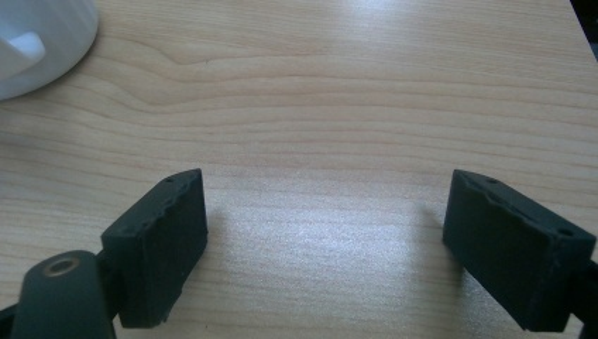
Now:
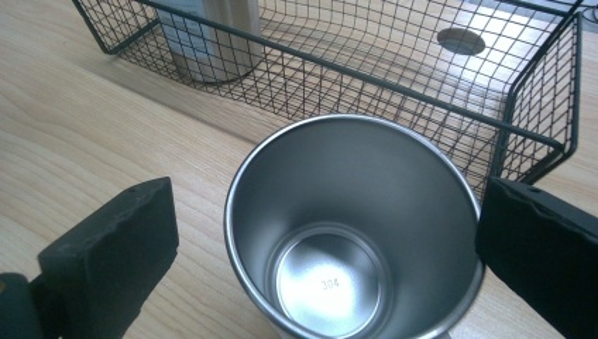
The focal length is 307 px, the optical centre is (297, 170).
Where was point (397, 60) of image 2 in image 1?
out of view
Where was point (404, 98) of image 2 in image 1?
out of view
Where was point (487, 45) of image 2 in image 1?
out of view
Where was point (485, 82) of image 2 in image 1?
out of view
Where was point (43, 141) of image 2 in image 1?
out of view
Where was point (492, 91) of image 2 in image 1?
out of view
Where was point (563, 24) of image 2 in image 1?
out of view
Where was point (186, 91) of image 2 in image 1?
out of view
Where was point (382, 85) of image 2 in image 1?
out of view
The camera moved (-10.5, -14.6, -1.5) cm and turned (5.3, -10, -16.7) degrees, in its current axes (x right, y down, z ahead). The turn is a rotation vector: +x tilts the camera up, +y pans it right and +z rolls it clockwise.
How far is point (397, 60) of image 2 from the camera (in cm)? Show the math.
Same point in image 1: out of view, so can't triangulate
Depth by eye ≈ 30.7 cm
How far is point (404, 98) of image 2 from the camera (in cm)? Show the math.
Same point in image 1: out of view, so can't triangulate
Depth by eye ≈ 27.6 cm
